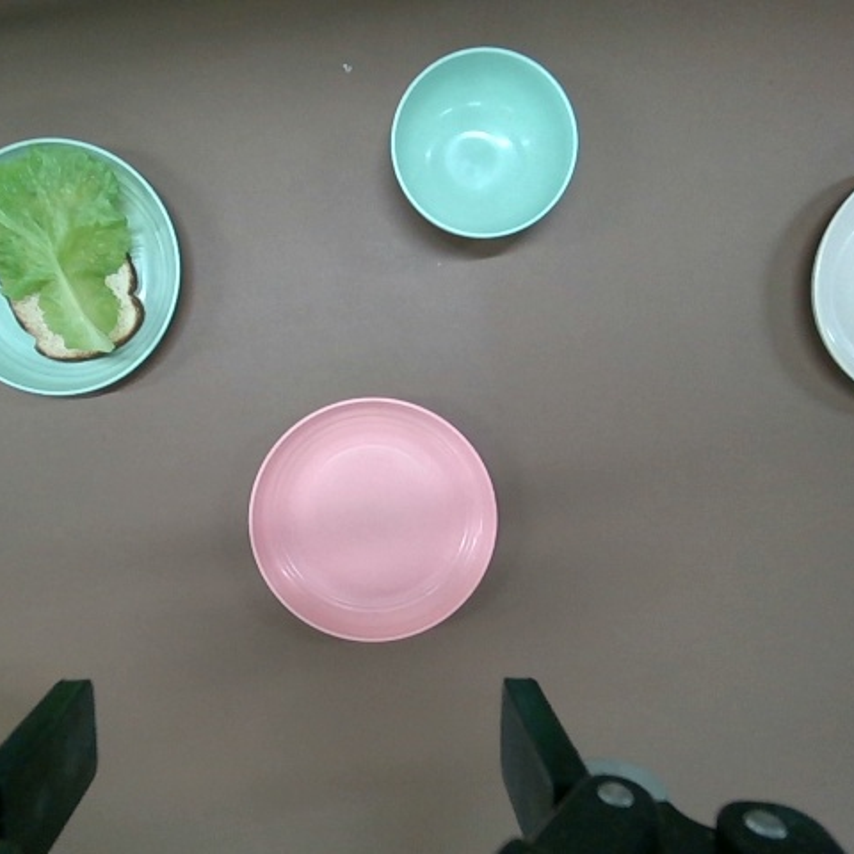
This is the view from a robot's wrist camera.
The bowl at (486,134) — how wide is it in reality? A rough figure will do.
14 cm

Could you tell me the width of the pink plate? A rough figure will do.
20 cm

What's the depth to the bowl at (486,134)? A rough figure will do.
54 cm

